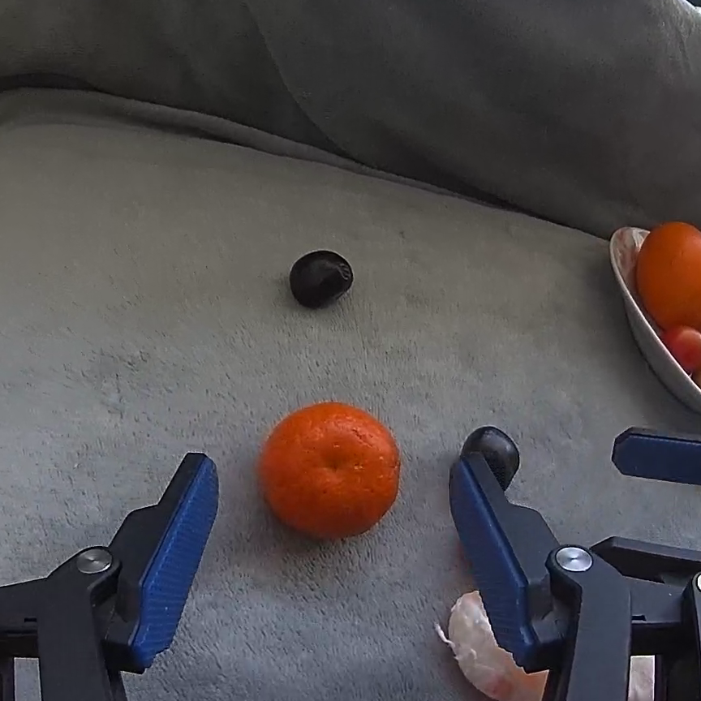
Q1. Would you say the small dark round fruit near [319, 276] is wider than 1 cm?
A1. yes

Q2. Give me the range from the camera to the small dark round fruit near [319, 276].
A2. 19.4 cm

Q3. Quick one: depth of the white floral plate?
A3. 29.7 cm

